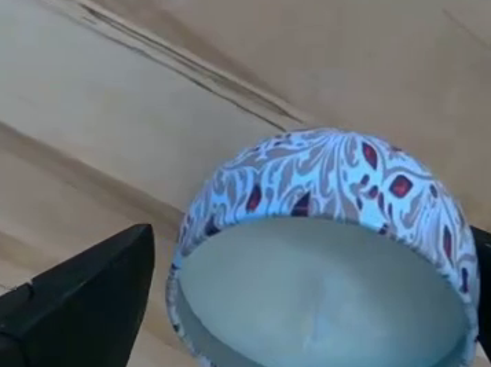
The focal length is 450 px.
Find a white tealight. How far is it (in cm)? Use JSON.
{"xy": [315, 294], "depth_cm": 9.4}
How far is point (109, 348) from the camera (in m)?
0.082
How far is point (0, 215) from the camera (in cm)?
14.2
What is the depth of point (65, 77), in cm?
10.9
